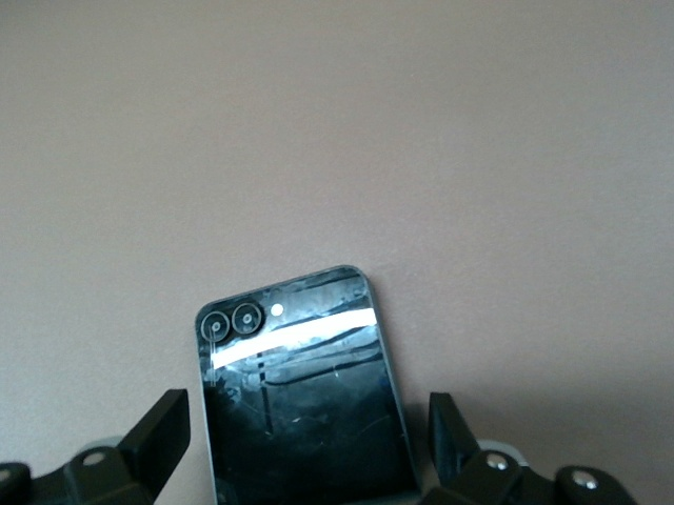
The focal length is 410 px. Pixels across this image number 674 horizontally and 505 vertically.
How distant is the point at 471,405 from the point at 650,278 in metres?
0.08

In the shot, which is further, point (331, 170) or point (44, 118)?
point (44, 118)

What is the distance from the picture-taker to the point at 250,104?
21.0cm

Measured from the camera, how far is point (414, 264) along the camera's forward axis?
0.17 meters

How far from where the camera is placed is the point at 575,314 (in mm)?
153

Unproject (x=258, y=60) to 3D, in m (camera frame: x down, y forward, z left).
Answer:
(-0.103, 0.216, 0.043)

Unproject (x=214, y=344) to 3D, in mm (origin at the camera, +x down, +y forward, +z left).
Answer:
(36, 160, 49)

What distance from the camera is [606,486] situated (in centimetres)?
9.4

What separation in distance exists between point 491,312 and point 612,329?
0.141 ft

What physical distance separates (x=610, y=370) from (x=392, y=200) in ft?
0.35

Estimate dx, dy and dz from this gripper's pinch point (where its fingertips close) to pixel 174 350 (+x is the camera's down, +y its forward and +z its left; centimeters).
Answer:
(-1.6, 1.9, 6.4)

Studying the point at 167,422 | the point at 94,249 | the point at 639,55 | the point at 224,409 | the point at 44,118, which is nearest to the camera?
the point at 167,422

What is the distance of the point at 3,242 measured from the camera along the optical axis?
0.720 ft

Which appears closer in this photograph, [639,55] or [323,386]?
[323,386]

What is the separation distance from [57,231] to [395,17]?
20.9cm

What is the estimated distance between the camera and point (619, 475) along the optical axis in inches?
5.42

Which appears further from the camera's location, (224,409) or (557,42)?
(557,42)

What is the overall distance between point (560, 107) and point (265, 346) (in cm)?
16.0

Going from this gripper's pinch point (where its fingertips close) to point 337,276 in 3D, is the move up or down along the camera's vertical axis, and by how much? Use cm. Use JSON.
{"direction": "up", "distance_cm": 5.1}

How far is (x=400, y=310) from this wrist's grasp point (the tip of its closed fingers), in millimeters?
51

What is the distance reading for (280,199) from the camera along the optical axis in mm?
192

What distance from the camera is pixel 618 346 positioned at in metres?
0.15

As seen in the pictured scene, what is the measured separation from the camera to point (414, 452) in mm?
152

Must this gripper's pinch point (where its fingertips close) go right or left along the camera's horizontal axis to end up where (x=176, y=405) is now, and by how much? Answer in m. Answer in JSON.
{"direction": "left", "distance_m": 0.045}

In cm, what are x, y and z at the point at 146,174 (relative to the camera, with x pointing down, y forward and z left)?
(-4.2, 21.2, 10.1)

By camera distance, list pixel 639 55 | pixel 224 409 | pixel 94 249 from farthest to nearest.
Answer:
pixel 94 249 → pixel 639 55 → pixel 224 409
